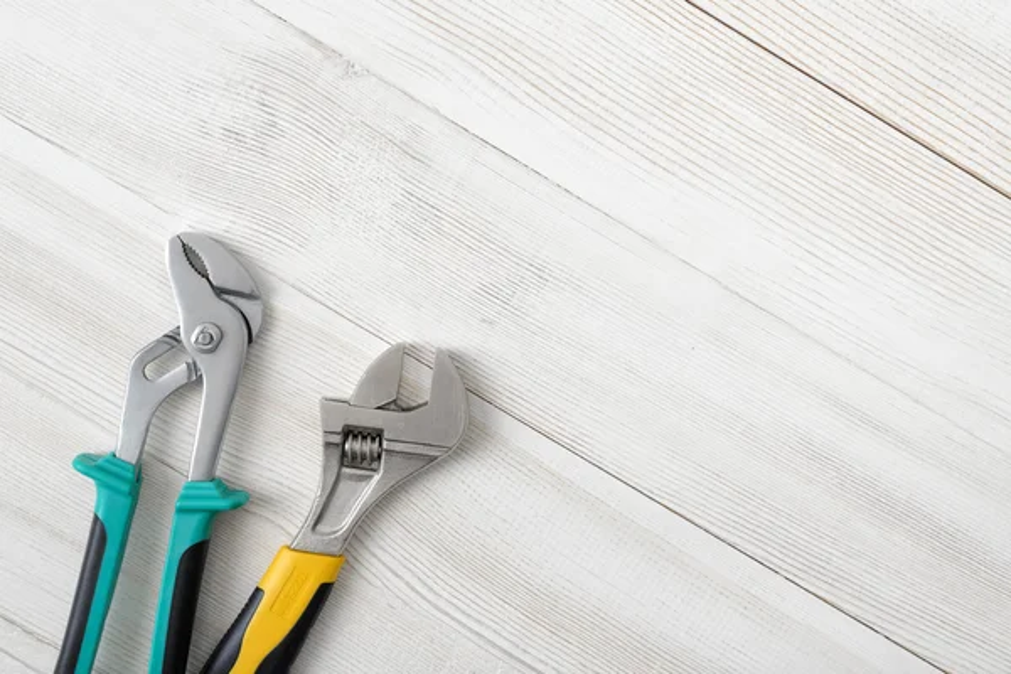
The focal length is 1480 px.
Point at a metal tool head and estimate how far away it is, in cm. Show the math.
Position in the image: (213, 332)
Opposite edges: (208, 236), (213, 476)
Span in the image = √((213 - 208)² + (476 - 236)²) = 240 px
Actual span ≈ 10.2 cm
Distance = focal length × actual span / span in the image = 1480 × 10.2 / 240 = 62.9 cm
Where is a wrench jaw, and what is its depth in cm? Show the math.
Position in the image: (379, 445)
Opposite edges: (297, 548), (449, 358)
Span in the image = √((449 - 297)² + (548 - 358)²) = 243 px
Actual span ≈ 10.5 cm
Distance = focal length × actual span / span in the image = 1480 × 10.5 / 243 = 64.0 cm
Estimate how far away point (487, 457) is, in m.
0.656
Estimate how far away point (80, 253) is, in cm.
64.7
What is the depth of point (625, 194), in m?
0.648
